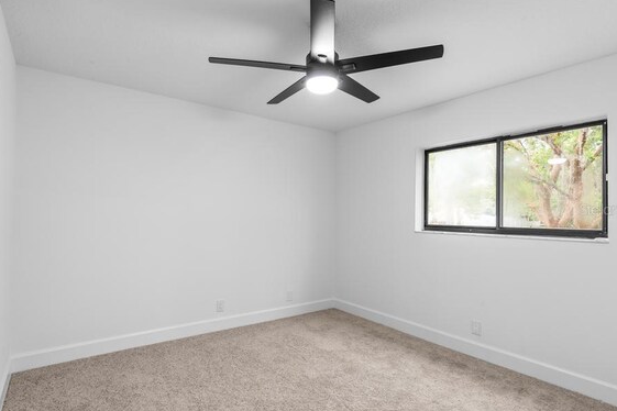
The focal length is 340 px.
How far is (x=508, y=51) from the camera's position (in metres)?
2.49

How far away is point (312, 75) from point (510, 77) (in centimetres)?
190

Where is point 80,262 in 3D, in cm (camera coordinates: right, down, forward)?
(-198, 49, 289)

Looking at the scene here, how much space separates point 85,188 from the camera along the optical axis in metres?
2.92

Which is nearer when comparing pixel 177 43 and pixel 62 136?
pixel 177 43

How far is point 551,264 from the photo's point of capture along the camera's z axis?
2794 millimetres

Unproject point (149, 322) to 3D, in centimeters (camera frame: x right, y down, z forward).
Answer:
(-154, 113, 324)

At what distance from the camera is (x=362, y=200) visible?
4.40m

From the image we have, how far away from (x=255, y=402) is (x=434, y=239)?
2325mm

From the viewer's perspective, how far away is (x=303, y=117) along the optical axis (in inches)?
160

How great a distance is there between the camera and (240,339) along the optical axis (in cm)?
344

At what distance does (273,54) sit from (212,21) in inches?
21.1

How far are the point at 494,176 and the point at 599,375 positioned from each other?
1.73m

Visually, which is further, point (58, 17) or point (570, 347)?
point (570, 347)

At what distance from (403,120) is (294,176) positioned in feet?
4.76

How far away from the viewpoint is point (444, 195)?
3778 mm

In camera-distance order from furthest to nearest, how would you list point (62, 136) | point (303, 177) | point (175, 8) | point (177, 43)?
point (303, 177), point (62, 136), point (177, 43), point (175, 8)

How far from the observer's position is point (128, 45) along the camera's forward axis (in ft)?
7.81

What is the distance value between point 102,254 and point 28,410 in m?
1.26

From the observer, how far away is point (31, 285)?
2.66 metres

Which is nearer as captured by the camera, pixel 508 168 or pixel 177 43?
pixel 177 43

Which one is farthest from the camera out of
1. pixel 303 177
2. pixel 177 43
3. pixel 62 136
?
pixel 303 177

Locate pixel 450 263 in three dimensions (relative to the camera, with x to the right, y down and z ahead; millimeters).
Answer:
(1394, 571, 3456)
